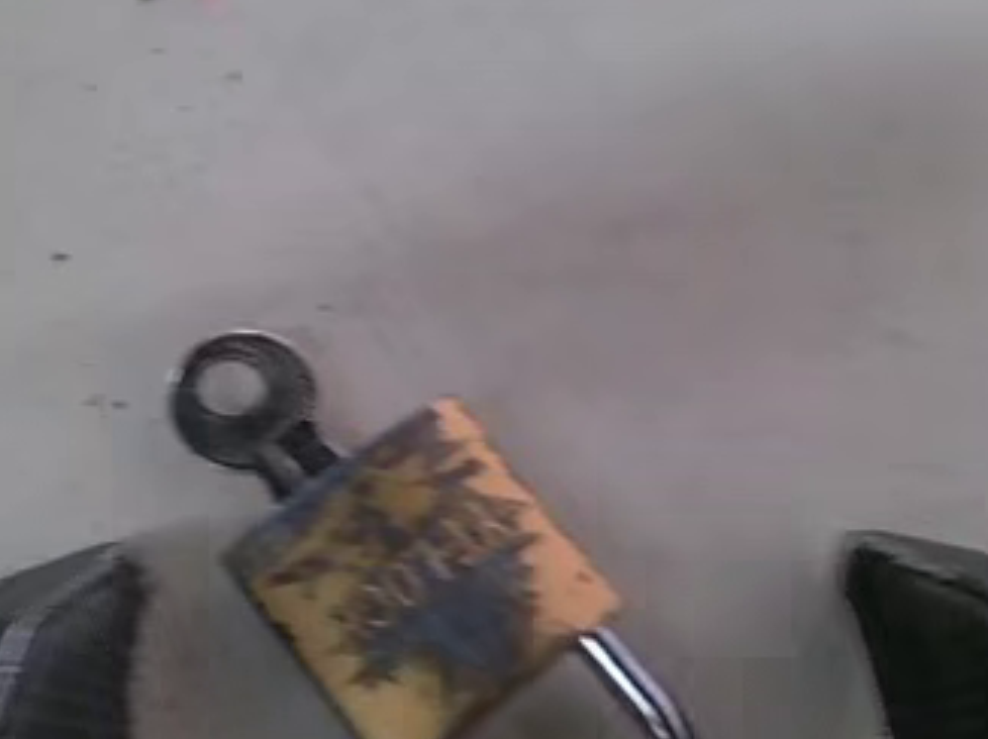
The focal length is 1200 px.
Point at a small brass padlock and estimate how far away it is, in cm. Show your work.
Location: (413, 573)
Opposite edges: (326, 695), (546, 519)
Apparent span = sqrt((546 - 326)**2 + (695 - 519)**2) = 282 px
Physical span ~ 2.2 cm
Distance = focal length * physical span / apparent span = 1200 * 2.2 / 282 = 9.4 cm
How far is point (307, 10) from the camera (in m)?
0.119
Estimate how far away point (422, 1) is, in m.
0.119
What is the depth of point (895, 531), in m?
0.105
